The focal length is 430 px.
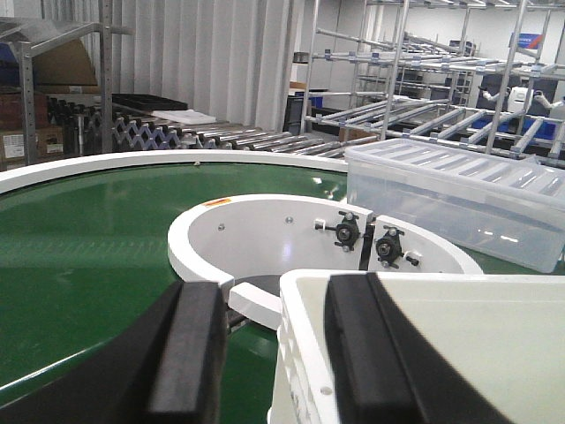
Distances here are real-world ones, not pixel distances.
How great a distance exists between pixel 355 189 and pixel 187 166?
25.26 inches

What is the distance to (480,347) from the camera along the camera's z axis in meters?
0.41

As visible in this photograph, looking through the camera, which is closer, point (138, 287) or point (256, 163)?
point (138, 287)

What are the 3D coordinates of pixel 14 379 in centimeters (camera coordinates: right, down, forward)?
(-31.1, 22.6, 53.5)

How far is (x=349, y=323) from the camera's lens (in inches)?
3.73

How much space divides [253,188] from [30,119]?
129.1 cm

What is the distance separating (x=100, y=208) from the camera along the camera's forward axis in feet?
3.64

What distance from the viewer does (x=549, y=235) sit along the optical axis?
950mm

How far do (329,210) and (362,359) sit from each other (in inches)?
43.46

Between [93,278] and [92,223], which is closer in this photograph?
[93,278]

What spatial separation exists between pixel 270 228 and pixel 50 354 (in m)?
0.69

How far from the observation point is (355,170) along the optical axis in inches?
48.73

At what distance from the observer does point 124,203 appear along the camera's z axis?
116.2 centimetres

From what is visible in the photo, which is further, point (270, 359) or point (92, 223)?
point (92, 223)

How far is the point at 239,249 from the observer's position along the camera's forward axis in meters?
1.16

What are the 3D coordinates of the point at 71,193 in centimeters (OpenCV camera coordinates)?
(-54.5, -0.1, 120.8)

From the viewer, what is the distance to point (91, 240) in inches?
36.45

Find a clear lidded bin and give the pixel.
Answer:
[459,199]
